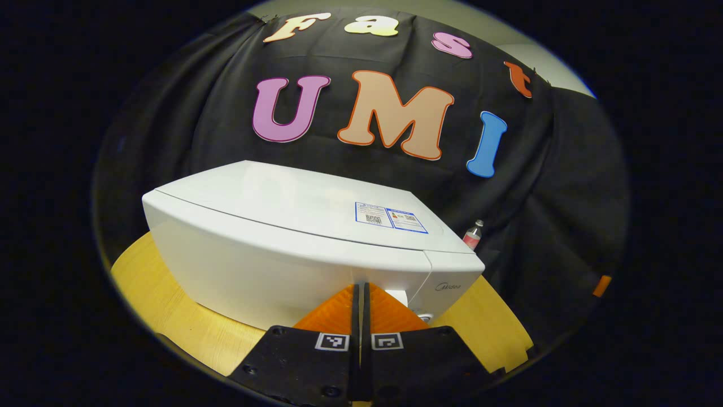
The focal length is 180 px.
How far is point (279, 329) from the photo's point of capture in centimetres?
6.4

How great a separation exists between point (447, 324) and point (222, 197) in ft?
1.558

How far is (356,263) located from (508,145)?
0.736m

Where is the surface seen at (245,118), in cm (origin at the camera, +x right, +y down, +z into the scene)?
(-44.3, -38.7, 50.8)

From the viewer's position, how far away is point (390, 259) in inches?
5.15

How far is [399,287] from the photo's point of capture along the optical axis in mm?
137

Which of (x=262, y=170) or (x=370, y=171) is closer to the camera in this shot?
(x=262, y=170)

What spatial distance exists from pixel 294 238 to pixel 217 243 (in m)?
0.069

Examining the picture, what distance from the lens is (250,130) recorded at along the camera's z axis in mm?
530

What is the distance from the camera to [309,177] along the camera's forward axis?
301 millimetres

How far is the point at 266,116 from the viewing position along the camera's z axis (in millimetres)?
512

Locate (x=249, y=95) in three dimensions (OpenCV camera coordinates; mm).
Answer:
(-433, -496, 471)

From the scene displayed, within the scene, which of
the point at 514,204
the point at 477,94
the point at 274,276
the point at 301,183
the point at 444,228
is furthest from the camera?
the point at 514,204

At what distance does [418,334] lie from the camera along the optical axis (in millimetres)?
64

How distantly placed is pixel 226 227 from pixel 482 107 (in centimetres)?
75.9

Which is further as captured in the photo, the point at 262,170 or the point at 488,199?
the point at 488,199

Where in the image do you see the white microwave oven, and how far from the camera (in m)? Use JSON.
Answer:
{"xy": [294, 225], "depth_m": 0.143}

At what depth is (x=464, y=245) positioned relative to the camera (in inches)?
6.88
